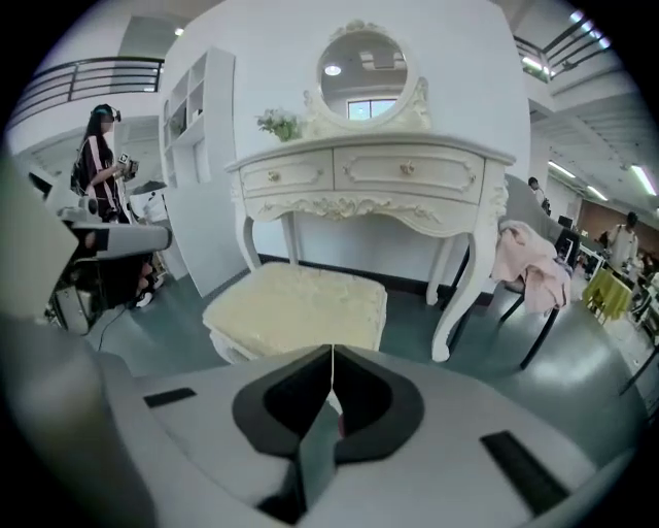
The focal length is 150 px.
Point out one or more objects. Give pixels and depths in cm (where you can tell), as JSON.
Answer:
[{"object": "stool", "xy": [300, 304]}, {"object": "white dressing table", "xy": [371, 170], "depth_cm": 37.0}]

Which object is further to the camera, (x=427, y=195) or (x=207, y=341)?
(x=207, y=341)

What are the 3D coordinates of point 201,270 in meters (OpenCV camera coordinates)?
(-0.947, 0.020, 0.930)

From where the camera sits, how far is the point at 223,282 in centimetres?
112.6

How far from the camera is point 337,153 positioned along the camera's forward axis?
382mm

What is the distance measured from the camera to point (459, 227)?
33.2cm

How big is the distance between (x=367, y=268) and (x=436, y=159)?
0.770 m

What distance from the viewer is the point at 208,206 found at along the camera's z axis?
886 mm

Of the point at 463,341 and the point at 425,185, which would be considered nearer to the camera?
the point at 425,185

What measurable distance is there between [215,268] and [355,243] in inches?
41.87

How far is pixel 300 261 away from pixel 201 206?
825 mm

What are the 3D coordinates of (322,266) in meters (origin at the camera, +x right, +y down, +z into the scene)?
(-0.071, -0.009, 1.142)

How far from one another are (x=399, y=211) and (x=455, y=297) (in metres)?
0.356

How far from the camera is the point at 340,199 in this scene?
1.448 feet

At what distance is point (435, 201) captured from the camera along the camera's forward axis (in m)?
0.328

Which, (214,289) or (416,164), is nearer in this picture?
(416,164)

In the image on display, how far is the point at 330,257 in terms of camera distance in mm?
1080

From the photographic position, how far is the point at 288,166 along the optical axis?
44.3 centimetres
